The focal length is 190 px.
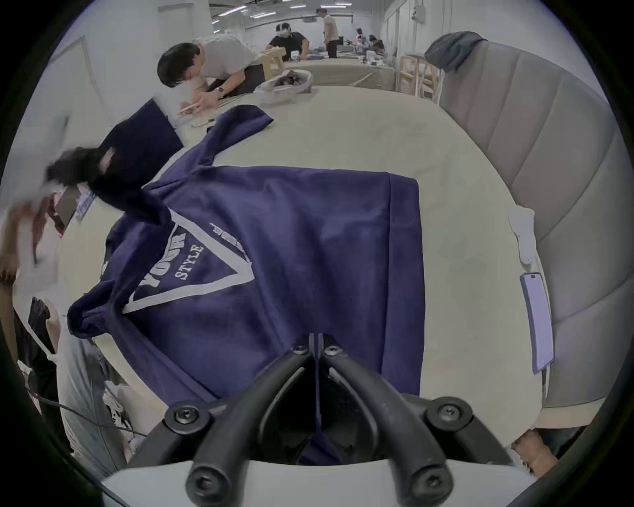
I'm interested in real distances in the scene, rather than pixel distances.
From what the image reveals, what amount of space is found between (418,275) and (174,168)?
52.0cm

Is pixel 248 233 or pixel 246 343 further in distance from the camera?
pixel 248 233

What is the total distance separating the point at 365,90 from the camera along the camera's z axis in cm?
59.1

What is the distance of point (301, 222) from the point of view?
0.232m

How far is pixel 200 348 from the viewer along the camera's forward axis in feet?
0.535

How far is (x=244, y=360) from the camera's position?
0.161 metres

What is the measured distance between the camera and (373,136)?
350mm

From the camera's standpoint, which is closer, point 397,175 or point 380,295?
point 380,295

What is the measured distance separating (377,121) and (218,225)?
45.7cm

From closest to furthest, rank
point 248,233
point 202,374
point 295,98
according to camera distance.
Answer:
point 202,374
point 248,233
point 295,98

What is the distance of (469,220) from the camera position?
0.233m

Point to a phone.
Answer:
(536,318)

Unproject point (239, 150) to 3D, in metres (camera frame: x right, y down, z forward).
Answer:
(-0.170, -0.229, 0.352)

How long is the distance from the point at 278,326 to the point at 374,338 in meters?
0.096

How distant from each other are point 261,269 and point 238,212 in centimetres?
10.0

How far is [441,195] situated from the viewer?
0.850 ft

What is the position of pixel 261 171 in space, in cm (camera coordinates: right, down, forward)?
(-9.2, -13.7, 28.2)

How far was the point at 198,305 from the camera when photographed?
0.180 m
